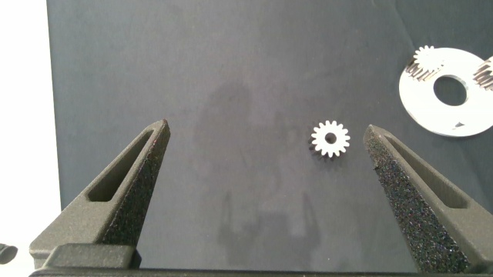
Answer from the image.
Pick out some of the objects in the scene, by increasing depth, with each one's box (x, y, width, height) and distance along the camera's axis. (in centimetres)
1. small white gear: [311, 120, 39, 38]; 33.2 cm
2. small white gear: [406, 45, 38, 36]; 34.3 cm
3. white ring plate: [399, 48, 94, 89]; 34.7 cm
4. small white gear: [474, 57, 19, 33]; 35.0 cm

